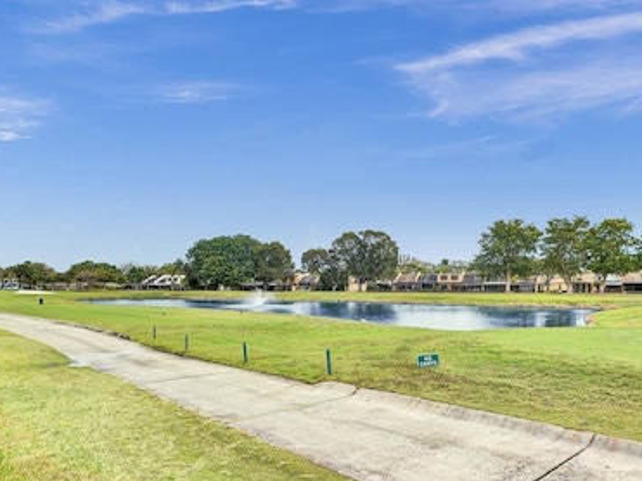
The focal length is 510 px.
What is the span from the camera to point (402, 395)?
1071 centimetres

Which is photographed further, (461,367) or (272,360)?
(272,360)

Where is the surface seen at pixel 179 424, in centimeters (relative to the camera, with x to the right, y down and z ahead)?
(-252, 334, 901)

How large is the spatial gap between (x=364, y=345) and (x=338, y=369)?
4.61 meters

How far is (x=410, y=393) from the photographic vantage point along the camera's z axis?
10755 mm

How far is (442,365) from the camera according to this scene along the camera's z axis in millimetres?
12834

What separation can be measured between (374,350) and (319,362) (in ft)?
8.14

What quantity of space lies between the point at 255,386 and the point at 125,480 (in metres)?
5.87

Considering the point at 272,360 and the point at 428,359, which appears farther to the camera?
the point at 272,360

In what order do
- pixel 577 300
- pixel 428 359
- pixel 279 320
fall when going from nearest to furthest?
1. pixel 428 359
2. pixel 279 320
3. pixel 577 300

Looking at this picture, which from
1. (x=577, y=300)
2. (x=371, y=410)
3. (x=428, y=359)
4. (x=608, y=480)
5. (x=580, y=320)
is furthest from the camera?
(x=577, y=300)

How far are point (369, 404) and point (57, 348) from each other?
46.9 feet

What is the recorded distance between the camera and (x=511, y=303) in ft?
231

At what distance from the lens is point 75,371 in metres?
14.4

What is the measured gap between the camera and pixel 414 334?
20.5 meters

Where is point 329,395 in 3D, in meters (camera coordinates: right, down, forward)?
(0.21, 3.52, 11.15)

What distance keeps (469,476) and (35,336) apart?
23053 millimetres

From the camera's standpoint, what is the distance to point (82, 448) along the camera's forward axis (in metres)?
7.64

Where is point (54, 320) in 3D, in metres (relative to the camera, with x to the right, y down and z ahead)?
(-16.82, 5.30, 33.03)

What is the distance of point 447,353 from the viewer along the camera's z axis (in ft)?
46.6

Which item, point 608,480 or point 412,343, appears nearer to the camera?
point 608,480

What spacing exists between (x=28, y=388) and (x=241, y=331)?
1336 cm

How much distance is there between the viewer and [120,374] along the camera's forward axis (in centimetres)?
1415
